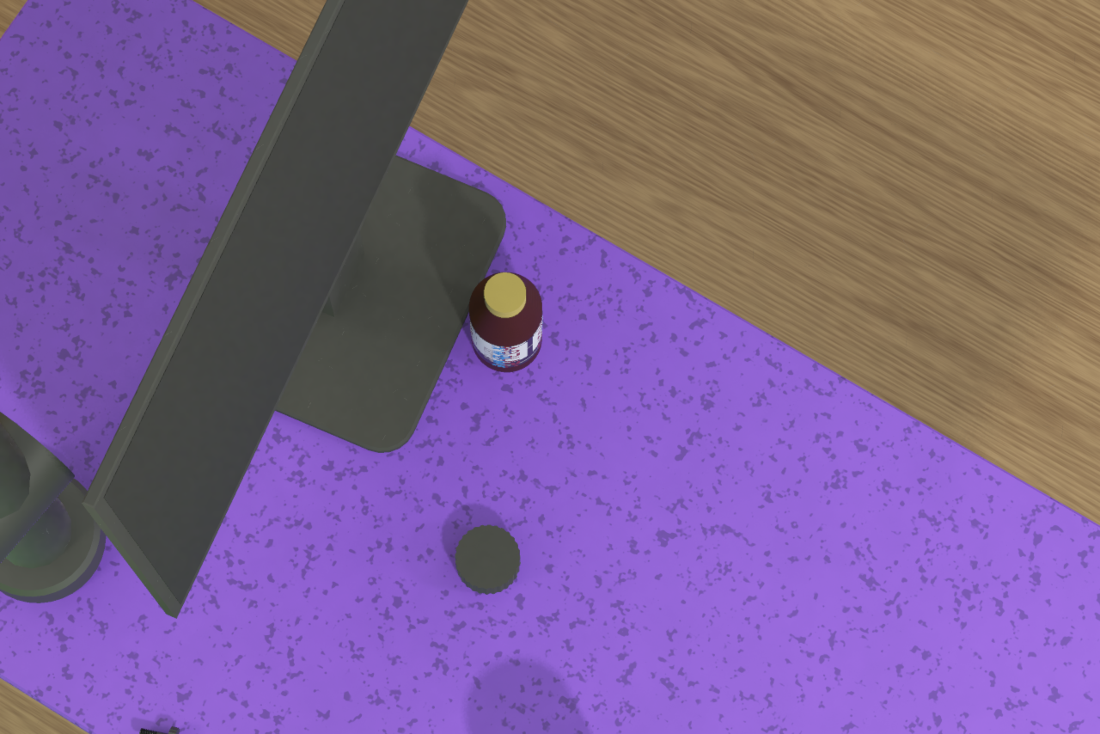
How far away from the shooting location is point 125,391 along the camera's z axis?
204.2 cm

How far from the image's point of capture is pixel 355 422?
6.647 ft

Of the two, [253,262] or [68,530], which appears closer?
[253,262]

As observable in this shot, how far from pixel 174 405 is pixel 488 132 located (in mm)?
1465

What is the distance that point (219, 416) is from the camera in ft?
5.73

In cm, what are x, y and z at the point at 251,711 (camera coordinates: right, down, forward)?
(-21.8, 25.2, 197.9)

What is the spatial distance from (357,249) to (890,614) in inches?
18.91

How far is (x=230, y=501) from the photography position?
6.224 ft

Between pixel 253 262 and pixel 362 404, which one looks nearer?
pixel 253 262

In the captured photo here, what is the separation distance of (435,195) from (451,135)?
97.7 centimetres

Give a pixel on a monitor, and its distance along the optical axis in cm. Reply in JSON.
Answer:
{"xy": [286, 284], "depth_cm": 178.3}

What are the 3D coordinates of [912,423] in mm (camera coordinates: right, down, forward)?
(273, 42, 2038)

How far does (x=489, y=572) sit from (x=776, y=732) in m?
0.24

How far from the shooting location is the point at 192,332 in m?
1.58

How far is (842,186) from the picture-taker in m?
3.03

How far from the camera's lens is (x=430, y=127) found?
3.04m

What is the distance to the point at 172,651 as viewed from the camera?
6.529ft

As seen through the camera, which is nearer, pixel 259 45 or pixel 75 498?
pixel 75 498
